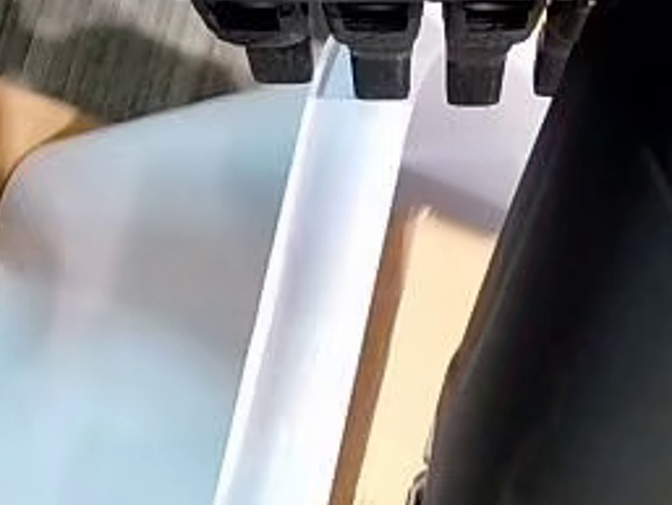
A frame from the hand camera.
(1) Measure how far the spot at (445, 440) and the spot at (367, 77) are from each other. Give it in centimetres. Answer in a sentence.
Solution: The distance from the spot at (445, 440) to the spot at (367, 77) is 14.0 cm.
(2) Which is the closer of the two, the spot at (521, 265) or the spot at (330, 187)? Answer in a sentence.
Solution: Looking at the spot at (521, 265) and the spot at (330, 187), the camera sits closer to the spot at (521, 265).
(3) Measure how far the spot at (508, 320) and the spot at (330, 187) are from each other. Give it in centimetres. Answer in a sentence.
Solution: Measured in 3D, the distance from the spot at (508, 320) to the spot at (330, 187) is 17.0 cm.
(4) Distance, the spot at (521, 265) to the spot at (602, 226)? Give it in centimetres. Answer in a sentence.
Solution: The estimated distance from the spot at (602, 226) to the spot at (521, 265) is 1.1 cm.
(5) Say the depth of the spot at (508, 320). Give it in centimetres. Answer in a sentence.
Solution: Measured from the camera, the spot at (508, 320) is 7.3 cm away.
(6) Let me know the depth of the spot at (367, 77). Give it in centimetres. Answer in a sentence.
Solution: The spot at (367, 77) sits 20.8 cm from the camera.
